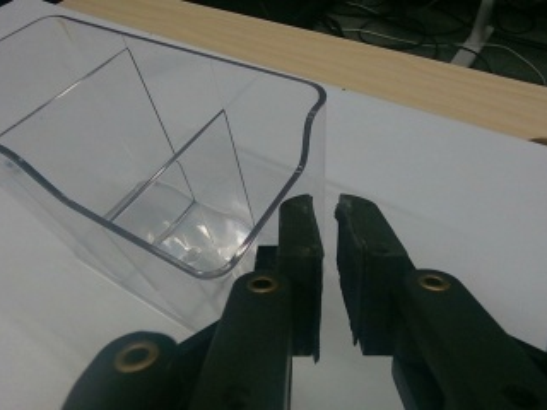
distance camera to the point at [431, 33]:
55 in
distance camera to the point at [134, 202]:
8 in
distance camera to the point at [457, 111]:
10 in
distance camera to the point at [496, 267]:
7 in
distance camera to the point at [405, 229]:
8 in
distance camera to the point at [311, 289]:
3 in
